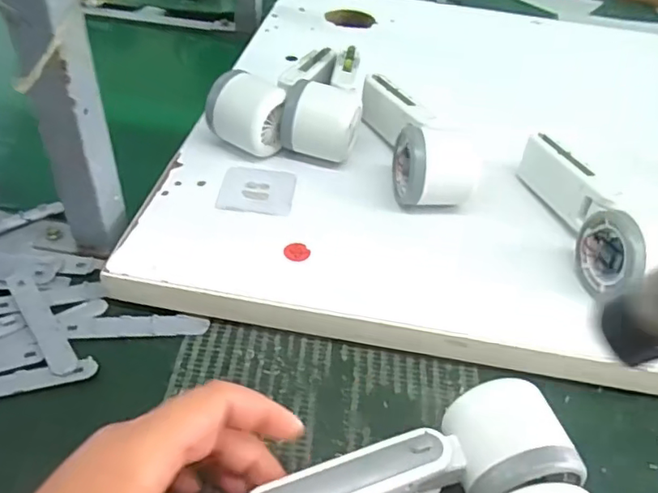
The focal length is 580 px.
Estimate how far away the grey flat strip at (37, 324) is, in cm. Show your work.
Endpoints: (16, 273), (68, 373)
Physical span ≈ 7.2 cm
Apparent span = √((68 − 16)² + (373 − 273)²) = 113 px
Depth = focal length × physical span ÷ apparent span = 580 × 7.2 ÷ 113 = 37.0 cm
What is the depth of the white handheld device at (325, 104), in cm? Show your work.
Endpoints: (327, 47), (327, 161)
Physical span ≈ 10.1 cm
Apparent span = 161 − 47 = 114 px
Depth = focal length × physical span ÷ apparent span = 580 × 10.1 ÷ 114 = 51.4 cm
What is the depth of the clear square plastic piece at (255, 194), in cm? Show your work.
Endpoints: (220, 186), (293, 195)
Physical span ≈ 5.8 cm
Apparent span = √((293 − 220)² + (195 − 186)²) = 74 px
Depth = focal length × physical span ÷ apparent span = 580 × 5.8 ÷ 74 = 45.5 cm
